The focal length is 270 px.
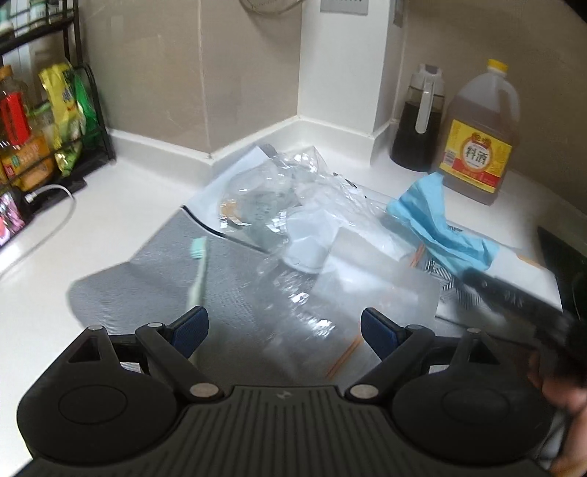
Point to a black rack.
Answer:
(48, 110)

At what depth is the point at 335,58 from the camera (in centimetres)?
37.3

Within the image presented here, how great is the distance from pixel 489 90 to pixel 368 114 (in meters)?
0.223

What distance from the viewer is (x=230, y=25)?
25.4 cm

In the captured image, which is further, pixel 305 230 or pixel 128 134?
pixel 128 134

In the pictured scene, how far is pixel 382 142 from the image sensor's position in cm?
48.2

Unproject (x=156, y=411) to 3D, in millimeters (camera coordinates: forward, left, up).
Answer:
(48, 29, -37)

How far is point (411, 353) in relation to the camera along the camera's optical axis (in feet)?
0.252

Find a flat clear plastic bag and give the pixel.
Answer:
[371,283]

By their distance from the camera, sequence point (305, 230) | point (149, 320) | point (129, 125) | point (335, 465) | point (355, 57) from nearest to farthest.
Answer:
point (335, 465), point (149, 320), point (305, 230), point (355, 57), point (129, 125)

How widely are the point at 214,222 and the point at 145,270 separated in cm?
10.0

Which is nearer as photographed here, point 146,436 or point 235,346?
point 146,436

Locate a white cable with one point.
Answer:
(75,203)

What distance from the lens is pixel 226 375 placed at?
18.5 centimetres

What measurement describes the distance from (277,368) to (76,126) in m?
0.523

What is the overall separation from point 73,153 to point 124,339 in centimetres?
50.1

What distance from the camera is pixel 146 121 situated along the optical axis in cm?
37.4

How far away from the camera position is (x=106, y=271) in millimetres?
230

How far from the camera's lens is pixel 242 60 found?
11.99 inches

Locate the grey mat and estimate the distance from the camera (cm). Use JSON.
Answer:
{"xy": [147, 279], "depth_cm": 24.3}

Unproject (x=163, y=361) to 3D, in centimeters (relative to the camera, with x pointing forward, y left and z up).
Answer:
(7.0, 3.7, -3.5)

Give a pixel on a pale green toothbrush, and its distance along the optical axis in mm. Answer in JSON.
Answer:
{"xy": [196, 293], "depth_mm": 240}
